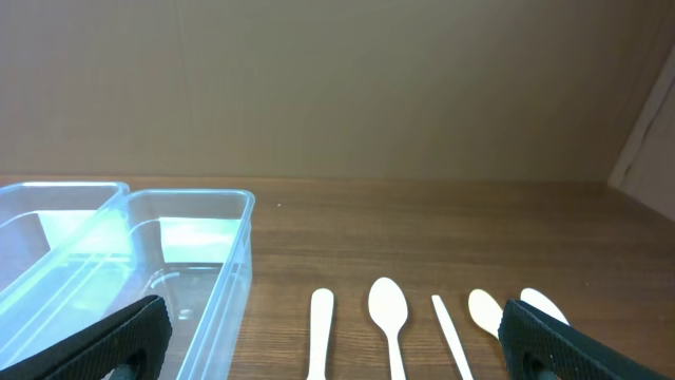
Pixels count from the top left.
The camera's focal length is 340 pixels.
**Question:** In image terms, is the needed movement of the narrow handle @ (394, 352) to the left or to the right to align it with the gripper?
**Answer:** left

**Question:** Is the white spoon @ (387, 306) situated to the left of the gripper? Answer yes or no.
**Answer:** no

